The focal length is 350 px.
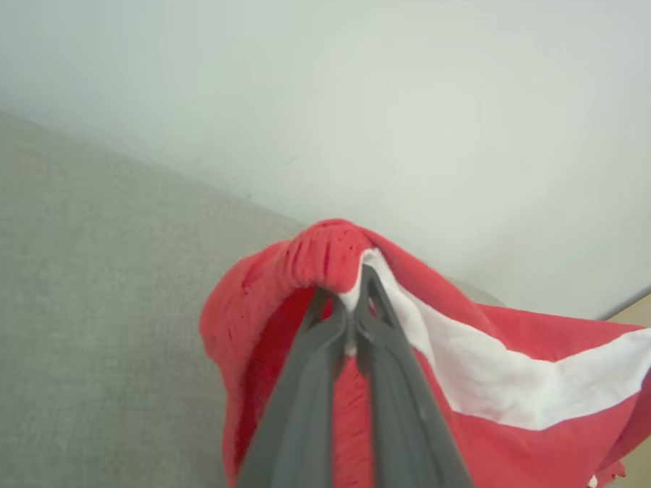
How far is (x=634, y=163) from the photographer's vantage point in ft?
2.37

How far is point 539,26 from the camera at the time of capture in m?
0.50

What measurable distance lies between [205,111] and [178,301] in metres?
0.33

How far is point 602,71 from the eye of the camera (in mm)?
563

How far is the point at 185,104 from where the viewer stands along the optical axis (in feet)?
1.55

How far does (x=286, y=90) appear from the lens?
48.9 cm

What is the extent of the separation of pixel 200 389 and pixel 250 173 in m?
0.40

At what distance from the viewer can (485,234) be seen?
2.517 feet

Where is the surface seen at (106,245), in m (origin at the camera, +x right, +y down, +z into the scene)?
(-0.155, 0.001, 0.249)

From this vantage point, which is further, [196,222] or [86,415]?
[196,222]

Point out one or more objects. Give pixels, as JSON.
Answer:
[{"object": "garment", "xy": [508, 437]}]

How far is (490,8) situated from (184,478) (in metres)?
0.61

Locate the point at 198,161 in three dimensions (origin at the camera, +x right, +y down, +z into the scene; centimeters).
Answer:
(-18.6, -12.1, 52.6)

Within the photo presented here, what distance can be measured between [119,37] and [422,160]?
458mm

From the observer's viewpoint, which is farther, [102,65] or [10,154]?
[102,65]

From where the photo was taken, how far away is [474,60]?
51.3 centimetres

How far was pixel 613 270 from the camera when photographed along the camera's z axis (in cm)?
100.5

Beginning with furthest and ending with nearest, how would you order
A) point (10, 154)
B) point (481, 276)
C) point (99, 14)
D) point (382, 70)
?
1. point (481, 276)
2. point (382, 70)
3. point (99, 14)
4. point (10, 154)
